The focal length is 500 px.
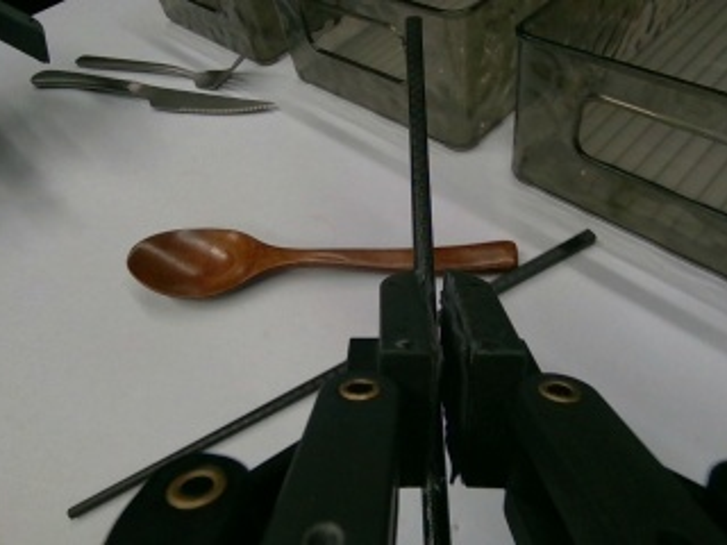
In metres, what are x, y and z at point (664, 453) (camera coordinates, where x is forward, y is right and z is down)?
(0.158, 0.099, 0.059)

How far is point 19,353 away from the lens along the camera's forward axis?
243 millimetres

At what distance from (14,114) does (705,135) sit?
45.7cm

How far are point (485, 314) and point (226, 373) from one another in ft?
0.511

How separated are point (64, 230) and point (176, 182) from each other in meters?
0.069

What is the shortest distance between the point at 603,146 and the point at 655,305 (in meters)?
0.097

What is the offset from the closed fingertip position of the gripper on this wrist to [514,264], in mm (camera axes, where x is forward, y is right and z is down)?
(99, 52, -10)

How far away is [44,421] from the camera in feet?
0.712

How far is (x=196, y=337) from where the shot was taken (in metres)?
0.227

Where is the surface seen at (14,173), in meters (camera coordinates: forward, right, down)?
(0.341, -0.236, -0.067)

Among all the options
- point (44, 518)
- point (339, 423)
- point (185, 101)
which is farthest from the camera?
point (185, 101)

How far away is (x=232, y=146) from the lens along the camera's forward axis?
0.310 meters

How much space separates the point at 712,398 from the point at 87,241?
30.6 cm

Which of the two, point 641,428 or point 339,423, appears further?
point 641,428

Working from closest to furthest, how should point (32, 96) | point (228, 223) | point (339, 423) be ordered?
point (339, 423) → point (228, 223) → point (32, 96)

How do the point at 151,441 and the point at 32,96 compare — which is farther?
the point at 32,96

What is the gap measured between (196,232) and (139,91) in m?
0.186

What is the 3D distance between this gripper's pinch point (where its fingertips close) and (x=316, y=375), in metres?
0.103

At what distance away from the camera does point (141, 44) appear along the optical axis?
0.423m

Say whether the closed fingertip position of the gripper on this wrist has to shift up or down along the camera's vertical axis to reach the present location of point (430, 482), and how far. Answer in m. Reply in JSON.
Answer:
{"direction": "down", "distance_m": 0.027}

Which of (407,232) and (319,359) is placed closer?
(319,359)

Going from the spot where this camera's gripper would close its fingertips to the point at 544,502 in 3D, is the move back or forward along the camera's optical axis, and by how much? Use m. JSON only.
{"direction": "back", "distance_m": 0.051}

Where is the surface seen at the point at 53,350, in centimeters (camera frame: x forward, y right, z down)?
(24.0, -14.8, 3.8)

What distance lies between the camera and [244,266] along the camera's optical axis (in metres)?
0.234

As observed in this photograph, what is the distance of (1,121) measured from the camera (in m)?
0.390

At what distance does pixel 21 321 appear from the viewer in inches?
10.10

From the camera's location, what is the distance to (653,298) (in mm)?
191
